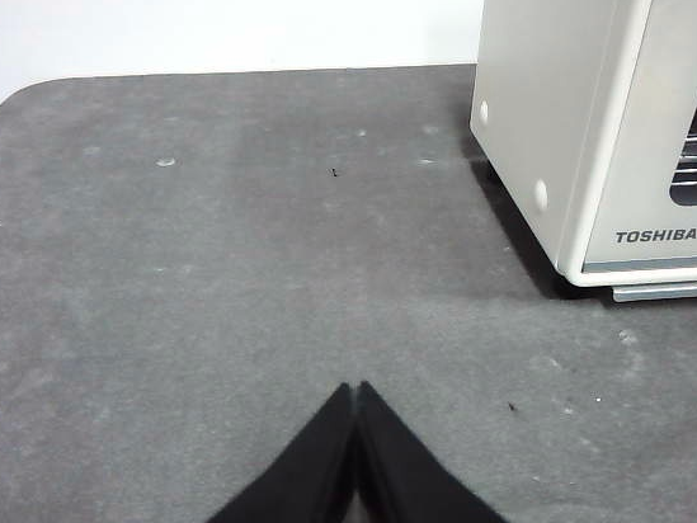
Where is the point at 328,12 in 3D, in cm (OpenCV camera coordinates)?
(-2.3, -28.7, 66.5)

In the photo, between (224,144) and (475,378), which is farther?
(224,144)

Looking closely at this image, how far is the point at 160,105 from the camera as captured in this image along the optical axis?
60.9cm

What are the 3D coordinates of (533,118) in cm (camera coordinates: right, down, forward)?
(10.5, -8.1, 32.7)

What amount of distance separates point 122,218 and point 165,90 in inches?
11.38

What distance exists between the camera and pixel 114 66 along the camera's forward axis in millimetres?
683

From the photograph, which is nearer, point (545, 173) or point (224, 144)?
point (545, 173)

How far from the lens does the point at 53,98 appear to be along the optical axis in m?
0.637

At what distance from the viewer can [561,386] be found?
0.277 m

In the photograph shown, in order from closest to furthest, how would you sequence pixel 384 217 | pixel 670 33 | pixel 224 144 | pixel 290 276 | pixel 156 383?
pixel 670 33 < pixel 156 383 < pixel 290 276 < pixel 384 217 < pixel 224 144

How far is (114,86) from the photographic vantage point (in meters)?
0.666

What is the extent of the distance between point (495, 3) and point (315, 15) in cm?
33.3

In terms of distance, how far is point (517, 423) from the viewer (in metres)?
0.260

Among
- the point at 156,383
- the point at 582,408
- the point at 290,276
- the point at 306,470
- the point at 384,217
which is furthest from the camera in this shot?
the point at 384,217

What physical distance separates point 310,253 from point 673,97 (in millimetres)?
220

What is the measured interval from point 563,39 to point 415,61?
0.448m

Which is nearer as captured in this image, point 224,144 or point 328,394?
point 328,394

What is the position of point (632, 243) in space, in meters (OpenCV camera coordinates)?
(0.145, -0.009, 0.293)

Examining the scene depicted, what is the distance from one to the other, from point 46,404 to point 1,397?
2.4 centimetres

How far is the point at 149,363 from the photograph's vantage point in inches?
11.67

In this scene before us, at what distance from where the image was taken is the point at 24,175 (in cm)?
47.8

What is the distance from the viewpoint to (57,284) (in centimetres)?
35.3

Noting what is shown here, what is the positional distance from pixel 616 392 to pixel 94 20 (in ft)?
2.136
